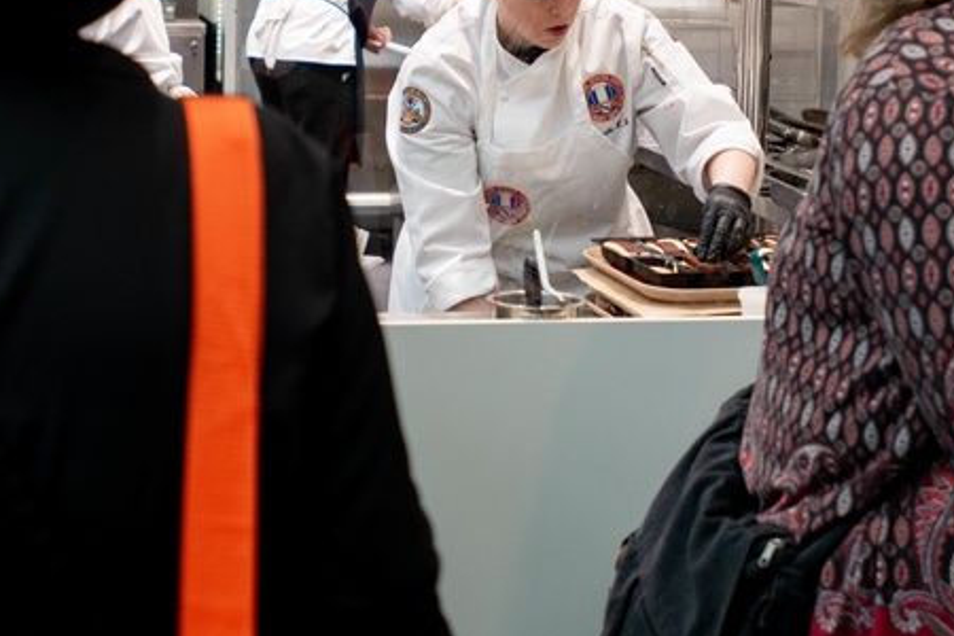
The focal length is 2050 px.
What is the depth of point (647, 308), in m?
2.619
